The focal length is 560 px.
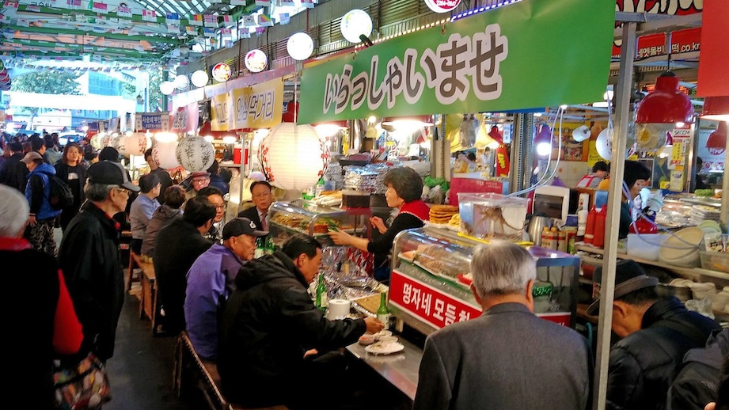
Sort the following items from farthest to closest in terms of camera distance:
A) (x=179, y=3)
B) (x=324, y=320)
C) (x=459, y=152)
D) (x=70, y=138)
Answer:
(x=70, y=138)
(x=179, y=3)
(x=459, y=152)
(x=324, y=320)

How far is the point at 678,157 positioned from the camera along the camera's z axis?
1156cm

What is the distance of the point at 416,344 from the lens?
4235 millimetres

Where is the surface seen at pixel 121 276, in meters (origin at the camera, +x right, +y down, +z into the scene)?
(-1.75, 0.52, 4.03)

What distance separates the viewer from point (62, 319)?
289cm

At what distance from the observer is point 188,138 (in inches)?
344

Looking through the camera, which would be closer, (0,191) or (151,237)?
(0,191)

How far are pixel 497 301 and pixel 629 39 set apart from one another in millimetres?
1242

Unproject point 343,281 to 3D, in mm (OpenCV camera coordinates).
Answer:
(-210, 778, 5692)

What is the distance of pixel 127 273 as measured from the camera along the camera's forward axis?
962cm

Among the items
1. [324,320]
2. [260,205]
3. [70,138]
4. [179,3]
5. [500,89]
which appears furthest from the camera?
[70,138]

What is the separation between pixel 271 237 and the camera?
7.03 meters

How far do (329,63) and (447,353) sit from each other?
3378mm

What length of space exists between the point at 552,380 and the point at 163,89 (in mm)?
22043

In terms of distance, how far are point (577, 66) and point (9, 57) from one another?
34.9 metres

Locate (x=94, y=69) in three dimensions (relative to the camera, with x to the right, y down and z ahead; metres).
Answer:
(-16.16, -8.13, 33.40)

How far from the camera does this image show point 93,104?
45724 mm

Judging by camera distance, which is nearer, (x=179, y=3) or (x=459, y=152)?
(x=459, y=152)

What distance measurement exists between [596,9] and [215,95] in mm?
7285

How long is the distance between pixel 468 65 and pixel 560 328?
1.49m

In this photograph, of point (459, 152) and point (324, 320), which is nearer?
point (324, 320)

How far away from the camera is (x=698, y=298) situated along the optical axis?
13.2ft

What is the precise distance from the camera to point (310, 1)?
11762 mm
